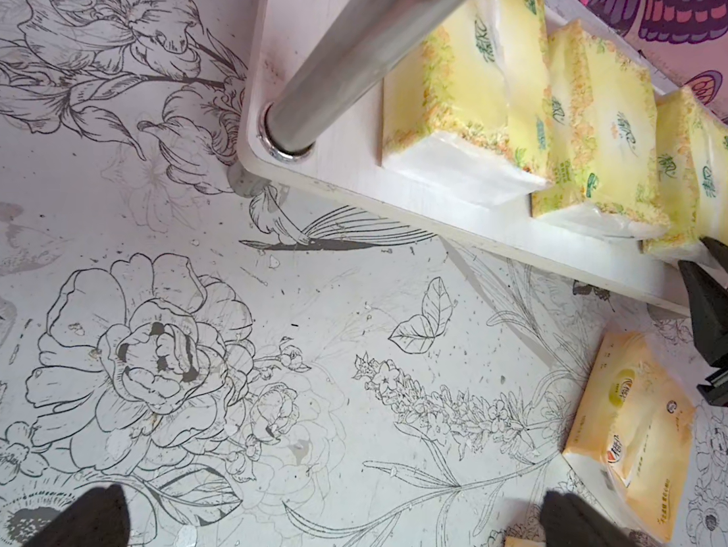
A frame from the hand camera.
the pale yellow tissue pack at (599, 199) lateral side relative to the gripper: Right
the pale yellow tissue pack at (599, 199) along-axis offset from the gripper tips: 207 mm
